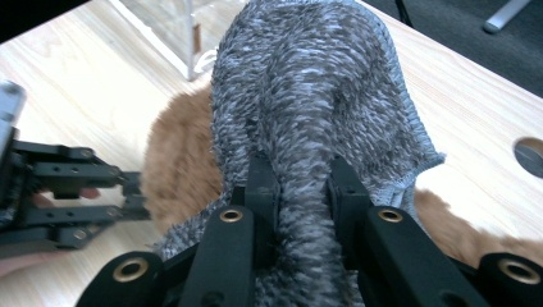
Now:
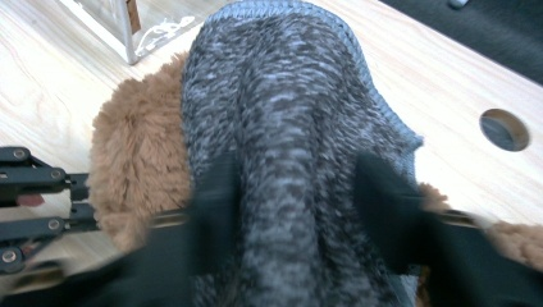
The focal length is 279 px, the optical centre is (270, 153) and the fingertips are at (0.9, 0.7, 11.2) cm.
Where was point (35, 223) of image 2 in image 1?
[97, 209]
